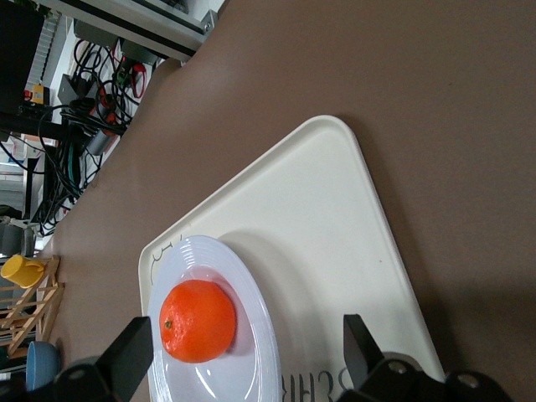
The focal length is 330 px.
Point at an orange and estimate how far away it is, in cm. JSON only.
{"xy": [198, 320], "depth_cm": 27.9}
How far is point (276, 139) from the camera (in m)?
0.298
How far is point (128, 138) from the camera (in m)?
0.582
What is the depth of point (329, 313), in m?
0.238
